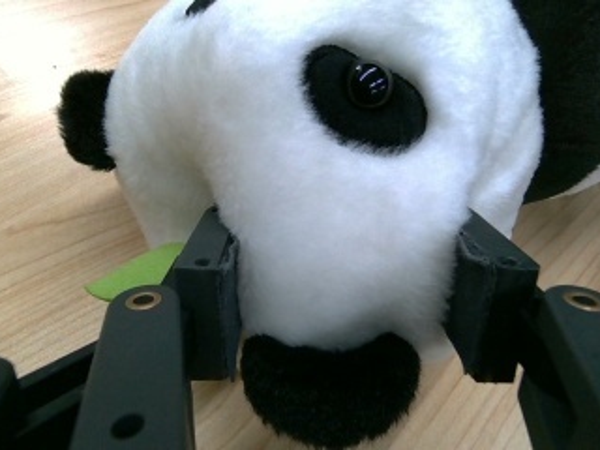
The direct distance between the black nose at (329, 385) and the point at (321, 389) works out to 2mm.
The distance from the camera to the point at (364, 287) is 90mm.
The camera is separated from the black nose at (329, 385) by 90mm.
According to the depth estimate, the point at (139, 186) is 121mm from the camera.
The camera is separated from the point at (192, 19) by 92mm.
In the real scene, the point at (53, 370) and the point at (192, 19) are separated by 78mm, point to point.
